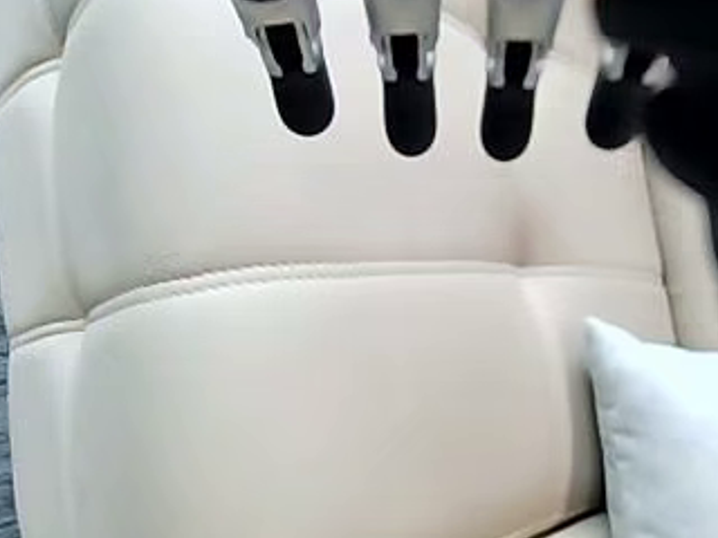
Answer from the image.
the spot at (236, 370) distance to camera - 41 cm
the spot at (391, 45) or the spot at (209, 142) in front - the spot at (391, 45)
nearer to lens (the spot at (70, 229) / the spot at (321, 227)) - the spot at (321, 227)
Euclidean distance the spot at (209, 142) to the spot at (321, 227) - 8 cm
the spot at (535, 232) distance from lens - 52 cm
depth to the spot at (229, 496) - 40 cm
est. distance the spot at (535, 232) to the spot at (391, 45) - 38 cm
